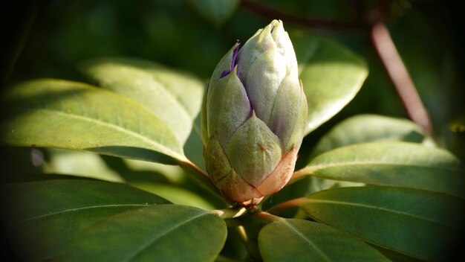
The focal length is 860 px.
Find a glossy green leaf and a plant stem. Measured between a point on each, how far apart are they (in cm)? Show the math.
Glossy green leaf: at (152, 90), depth ≈ 23.8 cm
Plant stem: at (400, 77), depth ≈ 28.6 cm
Difference across the image ≈ 7.8 cm
Depth difference = 28.6 - 23.8 = 4.8 cm
Total distance = sqrt(difference across the image^2 + depth difference^2) = sqrt(7.8^2 + 4.8^2) = 9.2 cm
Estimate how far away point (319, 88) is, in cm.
22.7
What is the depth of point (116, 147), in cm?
20.0
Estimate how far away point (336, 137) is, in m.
0.25
